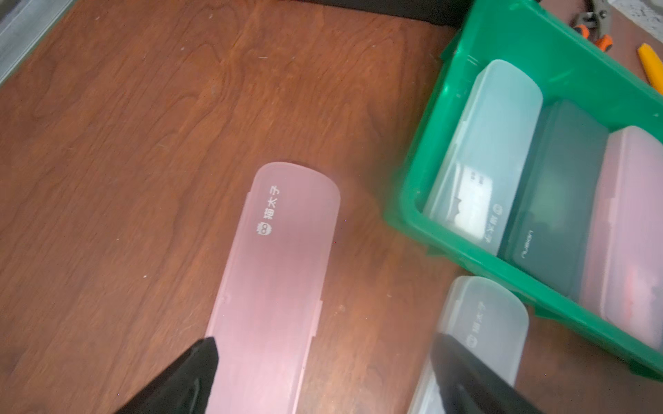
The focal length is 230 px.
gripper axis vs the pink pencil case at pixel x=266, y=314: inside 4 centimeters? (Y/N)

N

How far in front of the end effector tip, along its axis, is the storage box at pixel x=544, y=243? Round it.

12 centimeters

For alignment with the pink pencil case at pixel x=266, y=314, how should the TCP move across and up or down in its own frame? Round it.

left by 5 centimeters, then down by 5 centimeters

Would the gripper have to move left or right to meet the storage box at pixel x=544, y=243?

right

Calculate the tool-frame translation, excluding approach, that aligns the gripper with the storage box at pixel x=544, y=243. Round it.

right by 21 centimeters, then down by 4 centimeters

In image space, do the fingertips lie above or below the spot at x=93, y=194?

below

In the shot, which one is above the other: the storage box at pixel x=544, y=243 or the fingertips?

the storage box at pixel x=544, y=243

